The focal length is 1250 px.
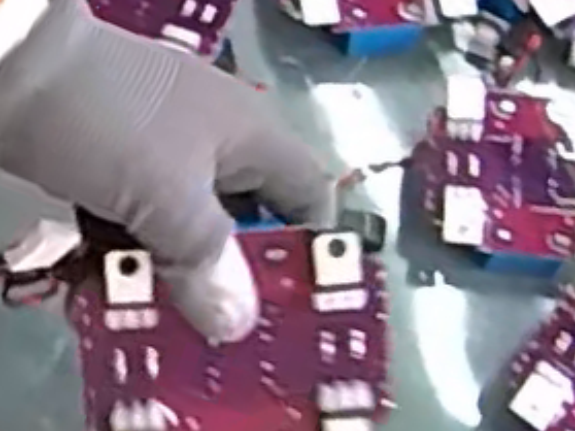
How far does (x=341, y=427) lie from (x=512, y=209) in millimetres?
191

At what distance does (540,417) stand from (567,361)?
0.034 meters

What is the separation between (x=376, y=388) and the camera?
0.425 meters

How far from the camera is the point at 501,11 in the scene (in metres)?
0.615

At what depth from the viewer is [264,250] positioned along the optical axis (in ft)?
1.356

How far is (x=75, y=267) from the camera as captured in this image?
41.5 centimetres

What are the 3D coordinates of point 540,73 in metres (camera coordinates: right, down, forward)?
(0.127, -0.071, 0.617)

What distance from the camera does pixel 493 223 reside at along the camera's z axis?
0.564m

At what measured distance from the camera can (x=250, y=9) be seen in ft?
2.022

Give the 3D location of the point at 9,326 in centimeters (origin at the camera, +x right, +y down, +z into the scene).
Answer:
(-12.2, 4.8, 56.2)

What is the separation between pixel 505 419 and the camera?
562 millimetres

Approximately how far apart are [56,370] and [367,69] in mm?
216

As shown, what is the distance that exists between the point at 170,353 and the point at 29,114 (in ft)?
0.310

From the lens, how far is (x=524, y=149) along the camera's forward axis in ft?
1.895

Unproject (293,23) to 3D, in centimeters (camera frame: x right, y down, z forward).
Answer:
(0.3, -9.7, 62.5)

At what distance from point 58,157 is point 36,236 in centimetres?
2.9

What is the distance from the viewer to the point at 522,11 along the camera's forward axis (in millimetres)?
611
